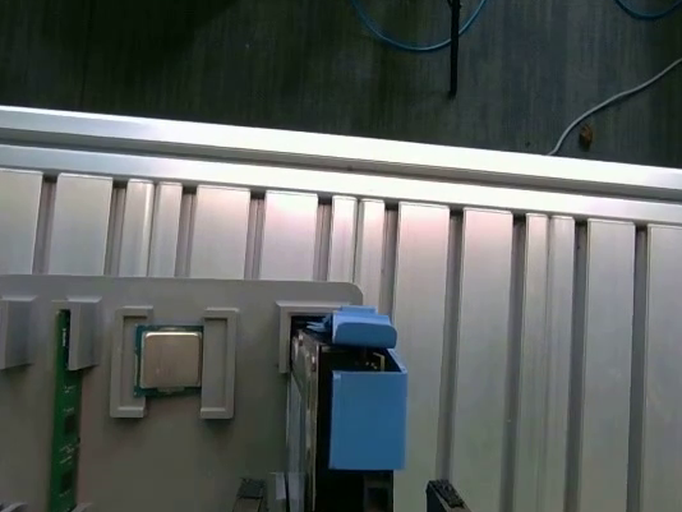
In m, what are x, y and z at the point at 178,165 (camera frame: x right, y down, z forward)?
(-0.094, -0.052, 0.289)

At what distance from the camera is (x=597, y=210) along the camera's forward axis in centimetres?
31.8

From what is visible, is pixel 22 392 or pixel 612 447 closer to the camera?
pixel 22 392

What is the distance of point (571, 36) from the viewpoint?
1247 millimetres

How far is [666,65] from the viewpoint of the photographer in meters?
1.27

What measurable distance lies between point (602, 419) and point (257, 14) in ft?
3.68

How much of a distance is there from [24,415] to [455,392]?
24.0 centimetres

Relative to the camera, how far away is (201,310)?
0.27 meters

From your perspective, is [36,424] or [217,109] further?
[217,109]

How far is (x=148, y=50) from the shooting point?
1.12m

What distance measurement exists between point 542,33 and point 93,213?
1245mm

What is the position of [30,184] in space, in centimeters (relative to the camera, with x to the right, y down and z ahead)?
(-17.5, -4.0, 27.7)

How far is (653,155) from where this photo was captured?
1241 millimetres

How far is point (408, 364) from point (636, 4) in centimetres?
137.3

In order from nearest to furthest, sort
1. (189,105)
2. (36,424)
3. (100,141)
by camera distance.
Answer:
(36,424) → (100,141) → (189,105)

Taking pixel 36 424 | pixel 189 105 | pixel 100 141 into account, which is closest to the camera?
pixel 36 424

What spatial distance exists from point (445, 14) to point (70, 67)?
0.86 metres

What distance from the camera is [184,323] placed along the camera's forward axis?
0.27m

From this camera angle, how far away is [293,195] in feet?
0.97

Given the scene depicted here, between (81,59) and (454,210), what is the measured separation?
3.608 ft

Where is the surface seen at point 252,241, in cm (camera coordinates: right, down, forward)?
(-5.2, -0.8, 29.2)

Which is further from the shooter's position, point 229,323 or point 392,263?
point 392,263

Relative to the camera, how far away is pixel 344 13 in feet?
3.87
